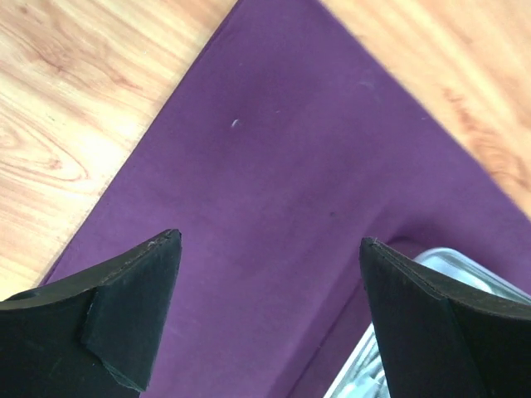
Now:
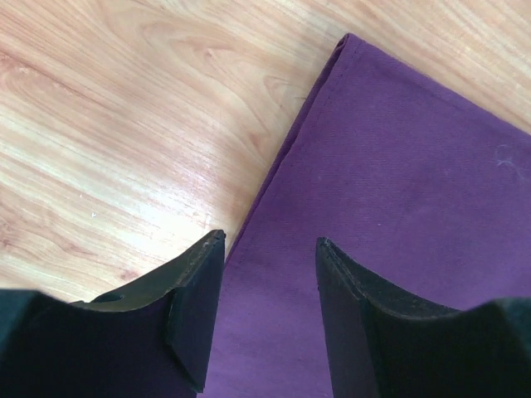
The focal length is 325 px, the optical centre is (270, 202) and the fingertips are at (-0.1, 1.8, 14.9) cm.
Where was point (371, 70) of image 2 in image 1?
out of view
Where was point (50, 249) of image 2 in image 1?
[101, 80]
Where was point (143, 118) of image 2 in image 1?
out of view
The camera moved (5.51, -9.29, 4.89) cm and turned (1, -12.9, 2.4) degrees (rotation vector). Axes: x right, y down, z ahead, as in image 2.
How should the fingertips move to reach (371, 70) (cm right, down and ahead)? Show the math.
Match in image 1: out of view, so can't triangulate
Depth ≈ 14.9 cm
Right of the camera = (x - centre x) · depth / focal length = (371 - 270) · 14.9 / 325 = 4.6 cm
Down from the camera = (y - centre y) · depth / focal length = (70 - 202) · 14.9 / 325 = -6.1 cm
From the fingertips = (right, down, depth) - fingertips = (4.6, -6.1, 14.9) - (-0.1, 1.8, 14.9) = (4.7, -7.9, 0.0) cm
Between the fingers? no
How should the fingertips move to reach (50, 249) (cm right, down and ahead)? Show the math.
Match in image 1: (101, 80)
Lens distortion: small
Without the rotation = (101, 80) rotated by (-1, 12.9, -2.4) degrees = (182, 101)
Parallax in y = 101 - 249 = -148 px
Pixels from centre = 101 - 202 = -101 px
Depth = (focal length · move down - pixels from centre · move ahead) / parallax = (325 · (-9.29) - (-101) · 4.89) / (-148) = (-3019.25 - (-493.89)) / (-148) = -2525.36 / (-148) = 17.1 cm
Right of the camera ≈ -11.8 cm
Down from the camera ≈ 2.6 cm
From the fingertips = (right, down, depth) - fingertips = (-11.8, 2.6, 17.1) - (-0.1, 1.8, 14.9) = (-11.7, 0.8, 2.2) cm
Between the fingers? no
